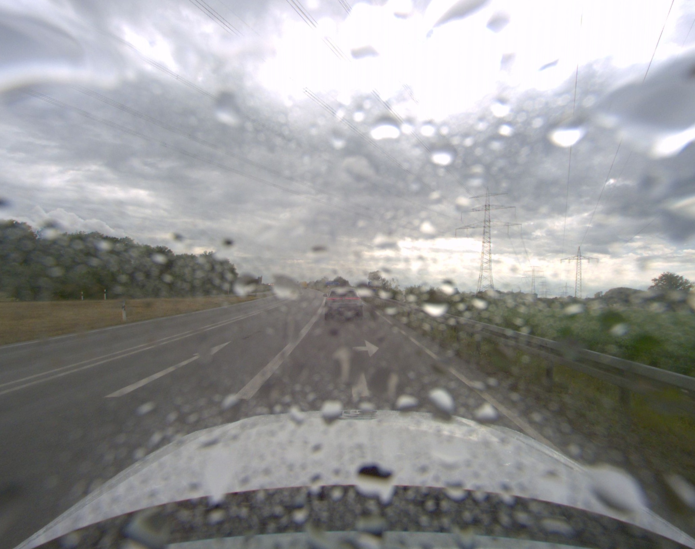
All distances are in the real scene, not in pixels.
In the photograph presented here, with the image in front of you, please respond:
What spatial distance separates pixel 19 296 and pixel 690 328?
86.4m

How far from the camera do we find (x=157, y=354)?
7542mm

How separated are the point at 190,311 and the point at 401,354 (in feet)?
59.3

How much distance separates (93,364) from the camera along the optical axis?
664 cm

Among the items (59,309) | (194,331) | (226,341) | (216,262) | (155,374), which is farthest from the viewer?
(216,262)

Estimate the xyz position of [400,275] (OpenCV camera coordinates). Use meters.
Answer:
(2.71, 0.08, 16.64)

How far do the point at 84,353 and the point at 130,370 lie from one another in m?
2.90

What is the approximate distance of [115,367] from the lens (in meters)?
6.47

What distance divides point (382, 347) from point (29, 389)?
6.56m

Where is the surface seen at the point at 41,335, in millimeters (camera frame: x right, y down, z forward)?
(-10193, 2001, 10788)

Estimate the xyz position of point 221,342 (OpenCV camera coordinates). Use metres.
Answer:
(-3.54, 1.89, 9.09)

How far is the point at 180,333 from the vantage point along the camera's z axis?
10.8 m

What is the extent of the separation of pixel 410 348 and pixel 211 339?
19.8ft

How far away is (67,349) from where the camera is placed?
27.7 ft

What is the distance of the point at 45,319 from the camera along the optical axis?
1591 cm

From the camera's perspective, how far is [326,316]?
45.5 feet

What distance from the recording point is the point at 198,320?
50.7 ft

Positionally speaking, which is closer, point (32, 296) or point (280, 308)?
point (280, 308)

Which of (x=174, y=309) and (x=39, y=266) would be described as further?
(x=39, y=266)

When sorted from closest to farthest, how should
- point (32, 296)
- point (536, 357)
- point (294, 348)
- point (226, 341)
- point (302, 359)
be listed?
point (536, 357) → point (302, 359) → point (294, 348) → point (226, 341) → point (32, 296)

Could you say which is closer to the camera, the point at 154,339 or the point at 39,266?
the point at 154,339

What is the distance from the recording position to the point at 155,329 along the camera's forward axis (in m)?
12.3

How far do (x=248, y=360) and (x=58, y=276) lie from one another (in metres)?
58.6
